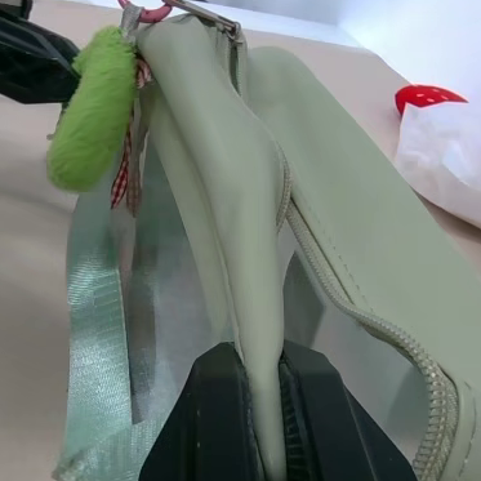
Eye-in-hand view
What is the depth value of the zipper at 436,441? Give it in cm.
about 7.5 cm
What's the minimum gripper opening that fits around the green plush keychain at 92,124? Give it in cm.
about 1.8 cm
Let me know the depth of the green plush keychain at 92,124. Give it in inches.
about 6.2 in
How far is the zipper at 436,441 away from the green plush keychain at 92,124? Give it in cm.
about 13.1 cm
